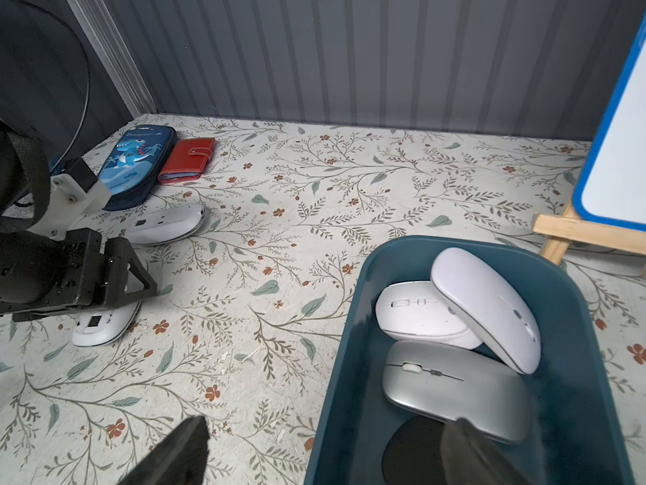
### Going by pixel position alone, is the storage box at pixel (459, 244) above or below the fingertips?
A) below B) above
B

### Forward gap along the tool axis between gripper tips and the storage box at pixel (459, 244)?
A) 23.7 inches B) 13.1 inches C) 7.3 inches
C

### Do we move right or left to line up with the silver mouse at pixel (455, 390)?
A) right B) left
A

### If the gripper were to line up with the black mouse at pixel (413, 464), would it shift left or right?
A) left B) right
B

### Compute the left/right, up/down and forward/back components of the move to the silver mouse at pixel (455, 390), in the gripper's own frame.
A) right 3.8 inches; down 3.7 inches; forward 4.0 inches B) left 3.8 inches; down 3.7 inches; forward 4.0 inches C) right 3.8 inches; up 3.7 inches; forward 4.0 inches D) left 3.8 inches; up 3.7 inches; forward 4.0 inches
A

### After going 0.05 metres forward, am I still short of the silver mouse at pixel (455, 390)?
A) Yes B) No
A

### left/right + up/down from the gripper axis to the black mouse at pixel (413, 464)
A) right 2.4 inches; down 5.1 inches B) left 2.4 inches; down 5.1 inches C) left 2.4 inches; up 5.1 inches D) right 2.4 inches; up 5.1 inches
A

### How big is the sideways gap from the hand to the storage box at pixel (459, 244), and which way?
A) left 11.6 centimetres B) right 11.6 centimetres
B

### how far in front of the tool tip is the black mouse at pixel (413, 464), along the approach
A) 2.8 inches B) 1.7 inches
A

